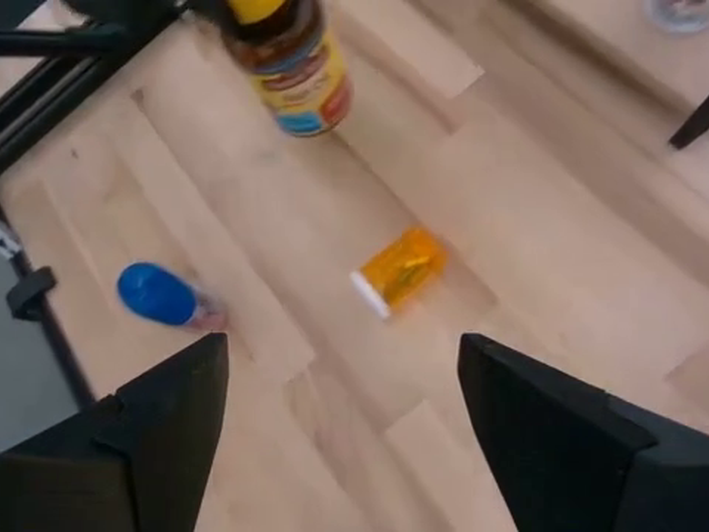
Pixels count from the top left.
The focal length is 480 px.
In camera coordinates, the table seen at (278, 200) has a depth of 449 mm.
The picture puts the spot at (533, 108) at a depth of 426 mm.
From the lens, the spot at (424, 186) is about 425 mm away.
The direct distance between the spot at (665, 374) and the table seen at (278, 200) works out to 332 mm.
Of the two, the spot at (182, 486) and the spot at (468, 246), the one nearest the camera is the spot at (182, 486).
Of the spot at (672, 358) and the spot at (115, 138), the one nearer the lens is the spot at (672, 358).
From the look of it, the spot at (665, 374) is 355 mm from the camera.
